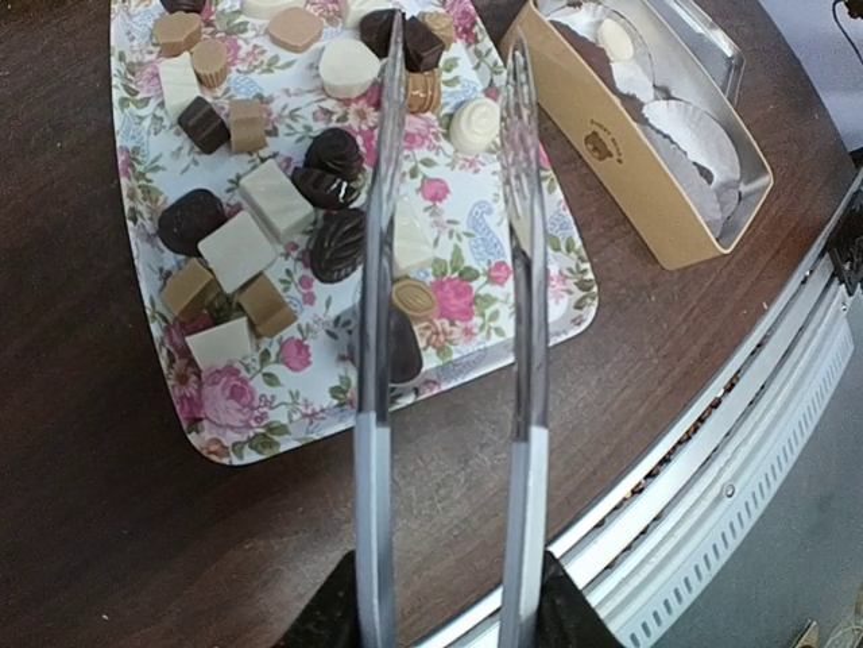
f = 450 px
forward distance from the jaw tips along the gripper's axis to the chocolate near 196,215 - 11.6 centimetres.
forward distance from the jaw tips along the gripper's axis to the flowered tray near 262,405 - 9.7 centimetres.
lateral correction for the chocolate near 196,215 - Left.
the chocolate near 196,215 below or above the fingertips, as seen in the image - Above.
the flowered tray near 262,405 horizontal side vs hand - Left.
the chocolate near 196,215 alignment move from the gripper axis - 11.0 centimetres to the left, 6.3 centimetres up.
